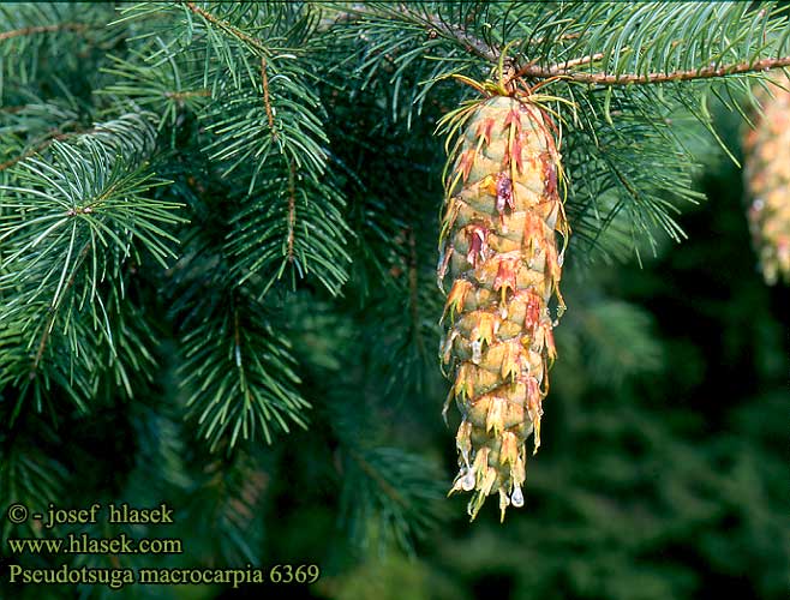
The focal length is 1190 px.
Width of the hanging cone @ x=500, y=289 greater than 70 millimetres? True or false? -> False
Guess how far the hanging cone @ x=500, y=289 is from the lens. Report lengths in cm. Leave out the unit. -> 42.4
